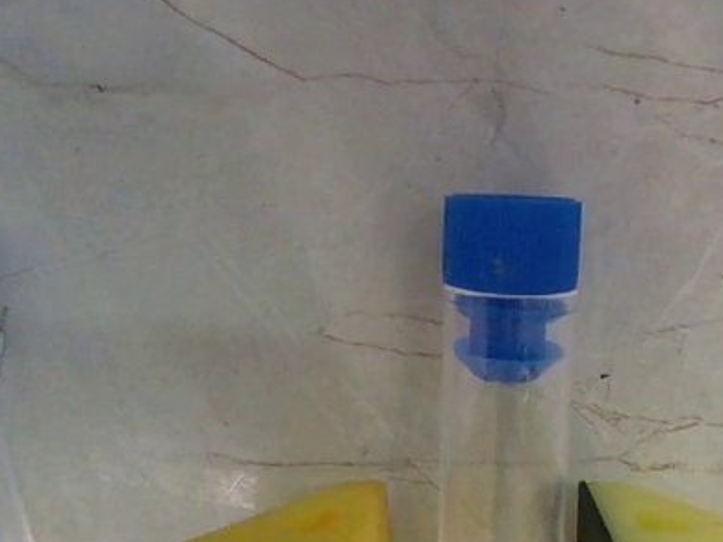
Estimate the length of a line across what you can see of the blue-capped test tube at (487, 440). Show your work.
Actual span ~ 1.6 cm
Opposite edges: (441, 440), (567, 442)
Span in the image = sqrt((567 - 441)**2 + (442 - 440)**2) = 126 px
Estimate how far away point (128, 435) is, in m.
0.093
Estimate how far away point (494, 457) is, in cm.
9.2
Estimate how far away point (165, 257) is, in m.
0.091
